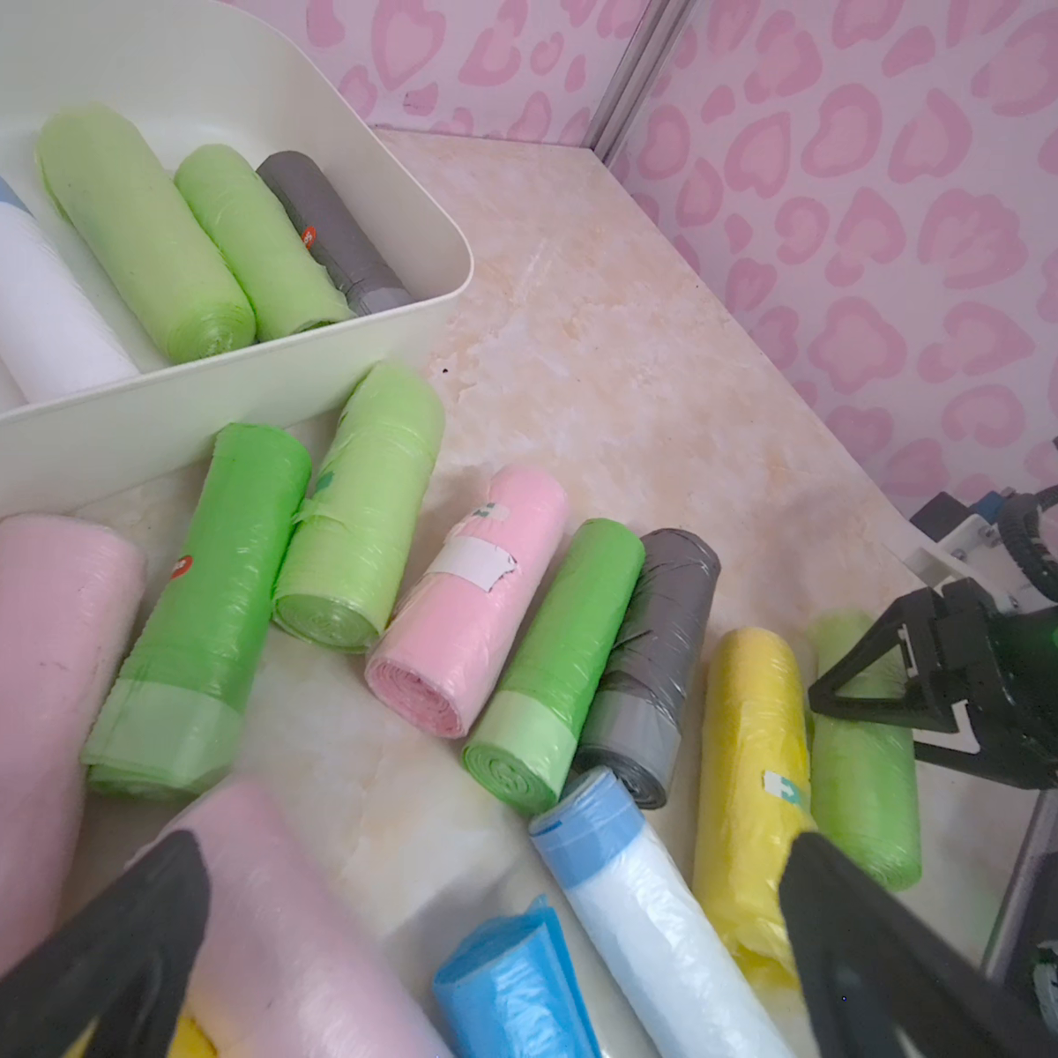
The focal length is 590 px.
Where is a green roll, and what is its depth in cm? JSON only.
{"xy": [520, 751], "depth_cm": 24.0}
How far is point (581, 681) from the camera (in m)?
0.268
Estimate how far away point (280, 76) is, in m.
0.385
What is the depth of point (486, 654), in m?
0.251
